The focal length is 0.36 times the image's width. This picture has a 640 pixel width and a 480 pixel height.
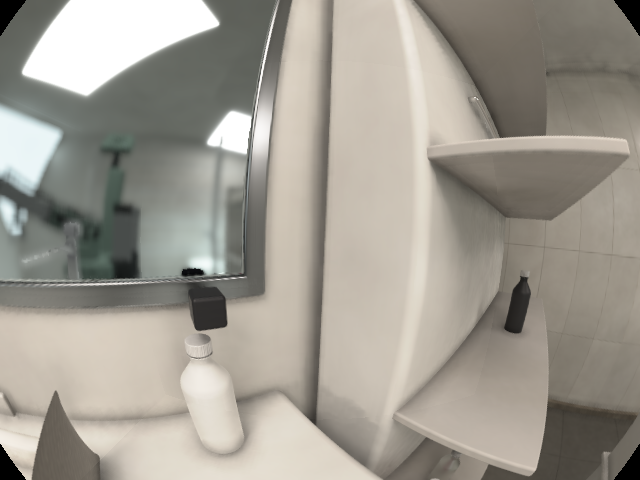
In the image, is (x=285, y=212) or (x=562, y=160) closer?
(x=562, y=160)

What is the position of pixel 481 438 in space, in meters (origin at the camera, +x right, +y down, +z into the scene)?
(0.236, 0.290, 0.181)

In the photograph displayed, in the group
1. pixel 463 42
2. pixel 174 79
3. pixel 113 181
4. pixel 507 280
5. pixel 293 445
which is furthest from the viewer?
pixel 507 280

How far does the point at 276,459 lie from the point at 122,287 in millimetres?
329

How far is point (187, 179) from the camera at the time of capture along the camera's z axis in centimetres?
26.7

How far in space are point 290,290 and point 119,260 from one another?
28.7 centimetres

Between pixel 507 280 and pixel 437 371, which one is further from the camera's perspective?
pixel 507 280

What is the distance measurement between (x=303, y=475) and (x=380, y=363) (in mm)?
210

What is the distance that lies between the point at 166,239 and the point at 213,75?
255mm

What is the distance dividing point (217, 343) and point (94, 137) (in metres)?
0.361

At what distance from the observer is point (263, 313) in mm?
373

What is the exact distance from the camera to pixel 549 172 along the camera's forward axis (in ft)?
0.595

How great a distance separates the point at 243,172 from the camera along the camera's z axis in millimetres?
317

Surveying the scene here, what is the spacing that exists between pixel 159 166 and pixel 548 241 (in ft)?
6.535

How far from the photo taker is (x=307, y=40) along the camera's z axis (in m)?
0.368

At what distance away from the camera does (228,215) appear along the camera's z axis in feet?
1.015

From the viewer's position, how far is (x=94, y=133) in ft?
0.556

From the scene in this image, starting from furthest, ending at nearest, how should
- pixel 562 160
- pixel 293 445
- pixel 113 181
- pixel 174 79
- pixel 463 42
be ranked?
1. pixel 463 42
2. pixel 293 445
3. pixel 174 79
4. pixel 113 181
5. pixel 562 160

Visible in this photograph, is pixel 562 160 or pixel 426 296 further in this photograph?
pixel 426 296

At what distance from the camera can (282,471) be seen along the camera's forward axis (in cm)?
20.0

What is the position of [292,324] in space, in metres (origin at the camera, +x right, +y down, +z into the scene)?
(-0.052, 0.161, 0.412)

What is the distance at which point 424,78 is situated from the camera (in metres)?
0.250

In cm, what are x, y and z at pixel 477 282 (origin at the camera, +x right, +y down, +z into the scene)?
(41.2, 11.1, 49.3)
